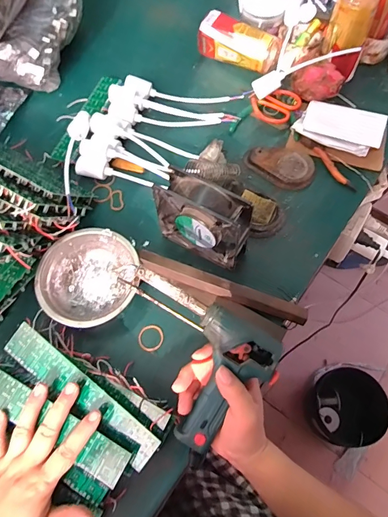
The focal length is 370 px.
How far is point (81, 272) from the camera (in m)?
0.465
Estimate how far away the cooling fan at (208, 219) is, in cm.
48.9
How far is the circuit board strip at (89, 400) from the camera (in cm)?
40.6
